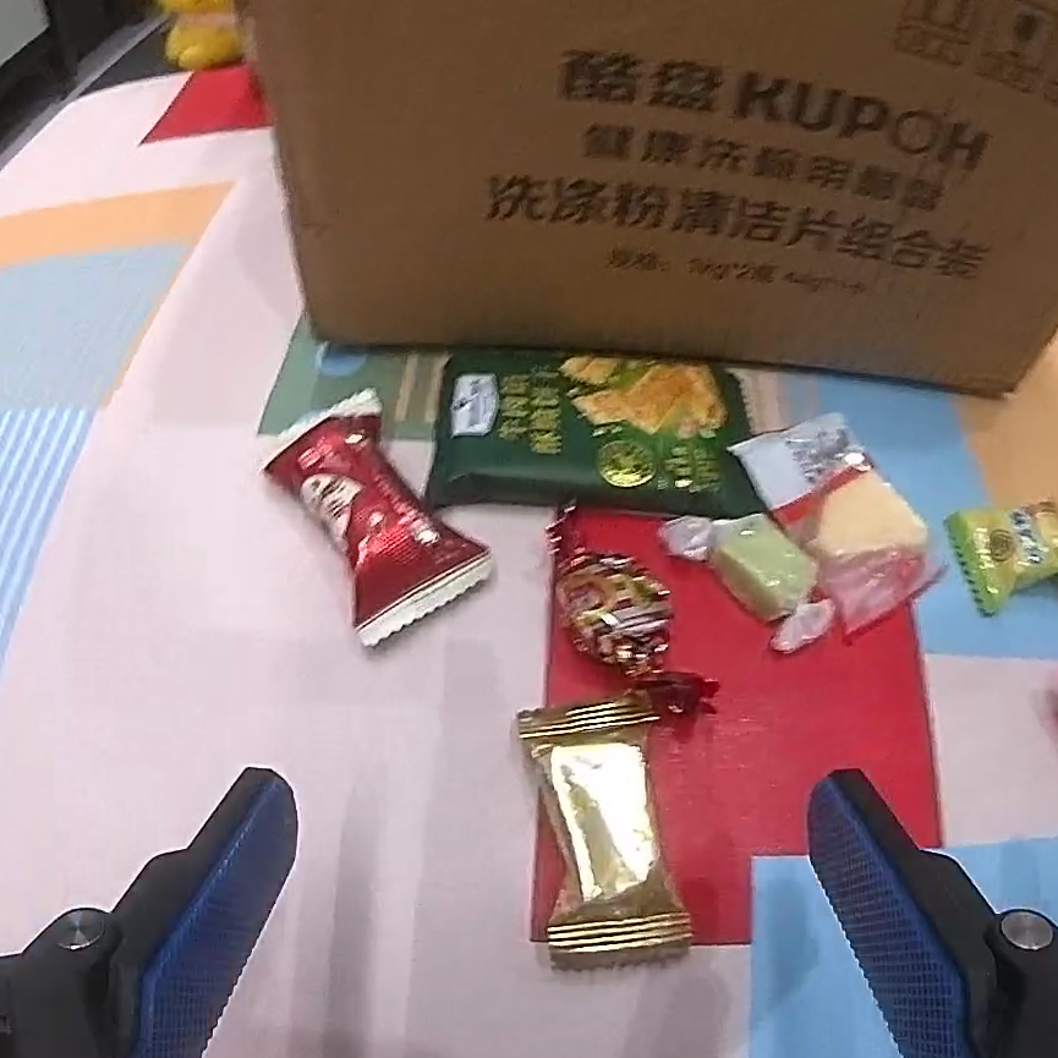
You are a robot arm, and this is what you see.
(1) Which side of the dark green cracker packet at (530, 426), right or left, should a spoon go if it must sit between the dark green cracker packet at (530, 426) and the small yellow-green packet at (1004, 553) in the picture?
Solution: right
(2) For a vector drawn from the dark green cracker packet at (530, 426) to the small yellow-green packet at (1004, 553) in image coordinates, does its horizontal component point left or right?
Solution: right
